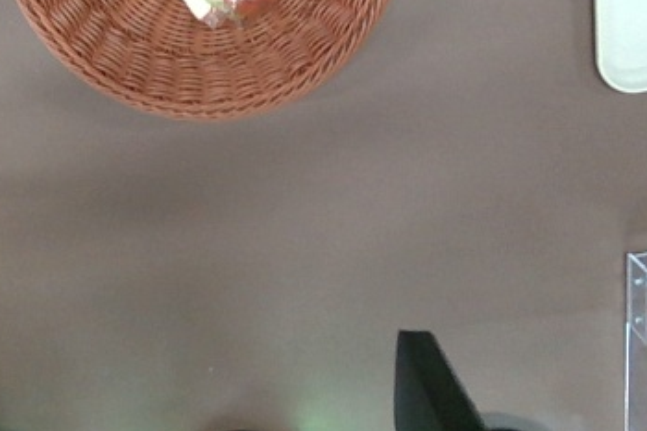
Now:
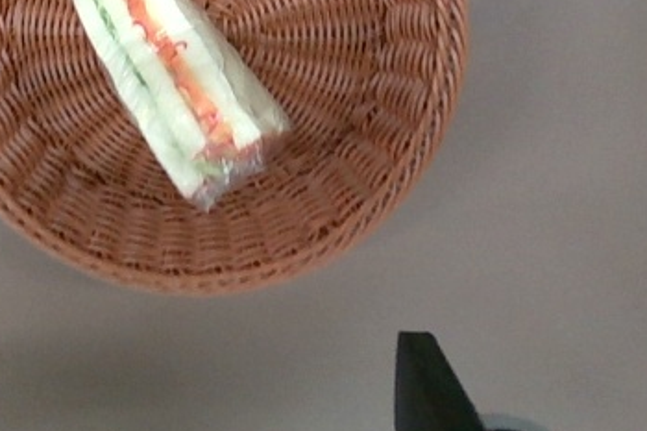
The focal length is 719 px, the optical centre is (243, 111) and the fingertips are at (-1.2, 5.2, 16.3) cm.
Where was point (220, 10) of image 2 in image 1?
out of view
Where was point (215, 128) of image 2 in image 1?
out of view
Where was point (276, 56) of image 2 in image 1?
out of view
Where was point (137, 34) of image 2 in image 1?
out of view
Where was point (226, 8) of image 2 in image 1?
out of view
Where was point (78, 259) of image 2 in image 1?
[116, 91]
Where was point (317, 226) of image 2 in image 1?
[296, 67]
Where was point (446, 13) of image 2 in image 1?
out of view
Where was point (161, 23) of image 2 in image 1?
out of view
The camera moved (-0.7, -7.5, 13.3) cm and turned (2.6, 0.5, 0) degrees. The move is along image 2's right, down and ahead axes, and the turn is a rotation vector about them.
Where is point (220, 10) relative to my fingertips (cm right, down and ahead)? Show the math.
In image 1: out of view, so can't triangulate
Depth ≈ 40.7 cm
Right of the camera = (x - centre x) · depth / focal length = (220 - 243) · 40.7 / 719 = -1.3 cm
Down from the camera = (y - centre y) · depth / focal length = (10 - 111) · 40.7 / 719 = -5.7 cm
Offset = (right, down, depth) - fingertips = (-1.3, -5.7, 40.7) - (-1.2, 5.2, 16.3) = (-0.1, -10.9, 24.4) cm
If I closed now, would that point be between the fingertips? no
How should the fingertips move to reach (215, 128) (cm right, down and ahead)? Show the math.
In image 1: out of view, so can't triangulate
Depth ≈ 31.9 cm
Right of the camera = (x - centre x) · depth / focal length = (215 - 243) · 31.9 / 719 = -1.2 cm
Down from the camera = (y - centre y) · depth / focal length = (128 - 111) · 31.9 / 719 = 0.8 cm
Offset = (right, down, depth) - fingertips = (-1.2, 0.8, 31.9) - (-1.2, 5.2, 16.3) = (0.0, -4.4, 15.6) cm
If I closed now, would that point be between the fingertips? no
